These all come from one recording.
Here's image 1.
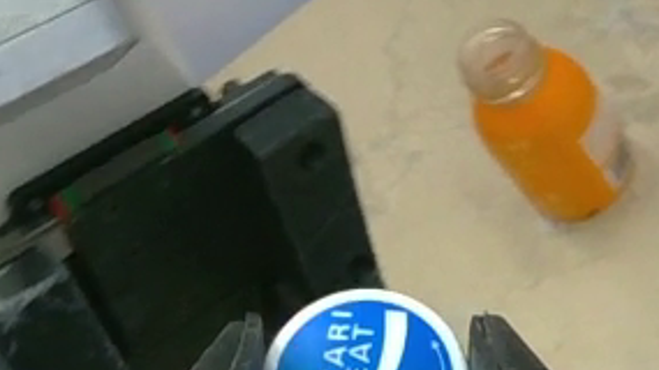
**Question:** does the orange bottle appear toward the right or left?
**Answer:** right

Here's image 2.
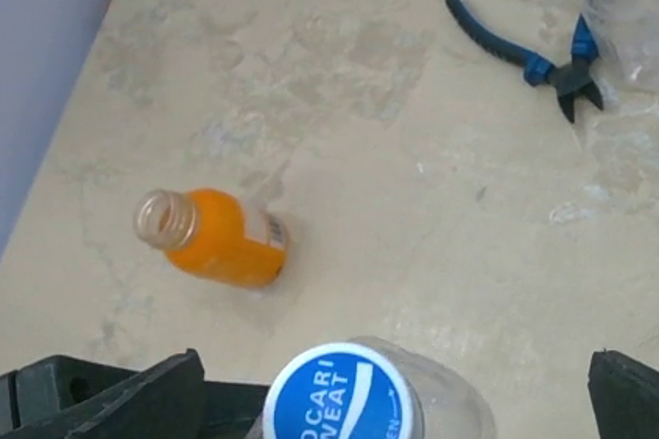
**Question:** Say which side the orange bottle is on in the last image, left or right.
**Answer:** left

